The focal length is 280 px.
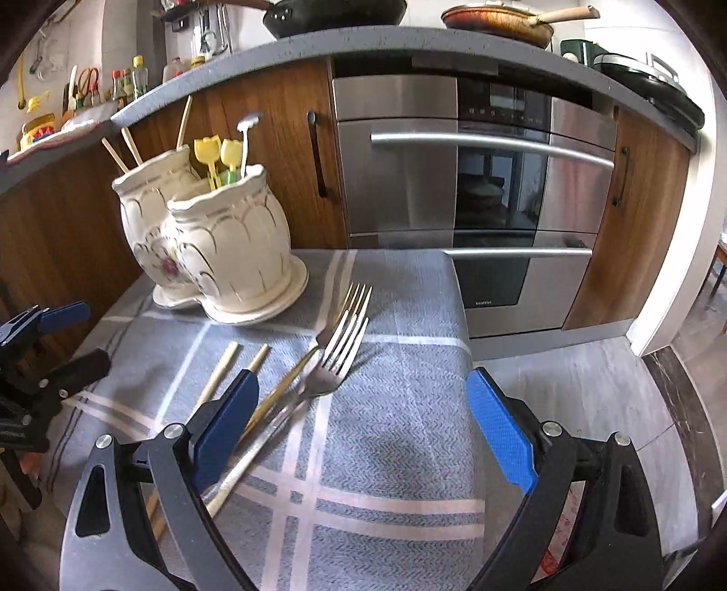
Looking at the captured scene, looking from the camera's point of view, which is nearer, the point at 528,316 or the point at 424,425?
the point at 424,425

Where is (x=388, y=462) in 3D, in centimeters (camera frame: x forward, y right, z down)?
(13.2, 1.5, 8.9)

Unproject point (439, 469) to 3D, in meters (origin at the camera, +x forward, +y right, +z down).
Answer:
(0.125, 0.042, 0.091)

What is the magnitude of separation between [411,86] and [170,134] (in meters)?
0.443

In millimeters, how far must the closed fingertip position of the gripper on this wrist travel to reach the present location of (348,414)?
46

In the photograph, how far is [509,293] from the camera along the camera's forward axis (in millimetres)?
605

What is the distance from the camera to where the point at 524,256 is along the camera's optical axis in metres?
0.489

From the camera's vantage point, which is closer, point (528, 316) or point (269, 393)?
point (269, 393)

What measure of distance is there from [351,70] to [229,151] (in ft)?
0.981

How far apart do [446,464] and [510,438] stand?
7.2 cm

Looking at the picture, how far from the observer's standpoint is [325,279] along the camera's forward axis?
0.263m

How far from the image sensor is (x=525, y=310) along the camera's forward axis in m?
0.636

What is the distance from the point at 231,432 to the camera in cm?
8.2

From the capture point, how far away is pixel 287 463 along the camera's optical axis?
13.5 centimetres

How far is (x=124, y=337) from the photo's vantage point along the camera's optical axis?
22.8 centimetres

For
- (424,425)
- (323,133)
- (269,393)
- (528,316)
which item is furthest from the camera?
(528,316)

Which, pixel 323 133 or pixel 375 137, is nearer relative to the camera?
pixel 375 137

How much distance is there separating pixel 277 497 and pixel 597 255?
78.6 cm

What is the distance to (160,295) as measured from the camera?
243mm

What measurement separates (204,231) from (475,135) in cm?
40.2

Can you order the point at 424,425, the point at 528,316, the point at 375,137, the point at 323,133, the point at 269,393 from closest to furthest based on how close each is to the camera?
1. the point at 424,425
2. the point at 269,393
3. the point at 375,137
4. the point at 323,133
5. the point at 528,316

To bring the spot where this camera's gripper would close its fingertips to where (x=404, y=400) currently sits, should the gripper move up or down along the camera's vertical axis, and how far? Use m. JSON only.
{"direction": "down", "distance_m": 0.026}

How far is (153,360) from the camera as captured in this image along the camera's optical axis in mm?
203

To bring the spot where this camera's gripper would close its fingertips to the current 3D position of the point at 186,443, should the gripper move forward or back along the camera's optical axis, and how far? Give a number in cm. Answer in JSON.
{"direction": "back", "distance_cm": 6.6}

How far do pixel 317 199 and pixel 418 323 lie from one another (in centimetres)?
34.7

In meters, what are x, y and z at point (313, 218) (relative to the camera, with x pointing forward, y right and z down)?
(0.497, -0.086, -0.147)

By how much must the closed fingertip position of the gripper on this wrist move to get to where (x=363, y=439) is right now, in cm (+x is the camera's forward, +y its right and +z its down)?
(1.6, 0.1, 4.4)
